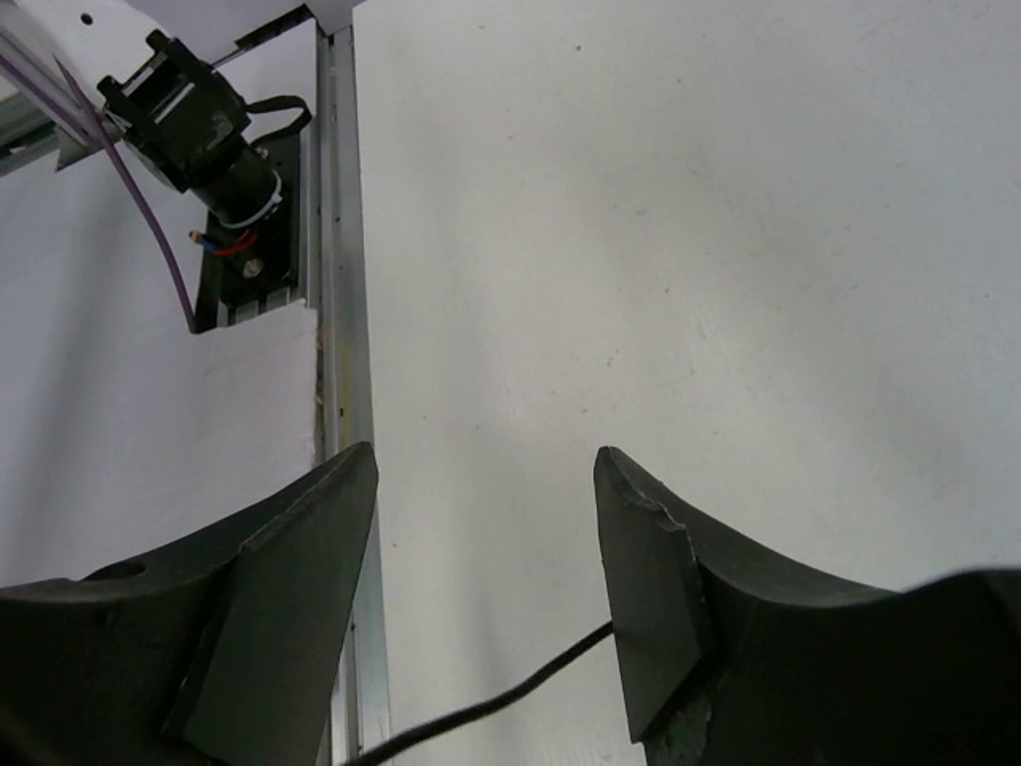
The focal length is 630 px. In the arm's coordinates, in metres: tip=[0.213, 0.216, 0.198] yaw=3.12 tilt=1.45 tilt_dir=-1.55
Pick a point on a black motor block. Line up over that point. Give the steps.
Black motor block: at (184, 120)
Going straight down, the gripper lands at: (614, 618)
Offset right in the picture ≈ -0.259 m
Offset up in the picture ≈ 0.327 m
Picture right, in the arm's axes = (cos(yaw), sin(yaw)) = (cos(3.12), sin(3.12)) = (-1.000, 0.022)
Picture up, in the arm's axes = (-sin(yaw), cos(yaw)) = (-0.022, -1.000)
Move = offset right × picture right + offset up × picture up = -0.259 × (-1.000, 0.022) + 0.327 × (-0.022, -1.000) = (0.252, -0.333) m
Goal = tip + move = (0.213, 0.216) + (0.252, -0.333) = (0.465, -0.117) m
Length of the move = √(0.252² + (-0.333)²) = 0.418 m
Lined up before moving (within 0.02 m)? 0.418 ≥ 0.02, so no
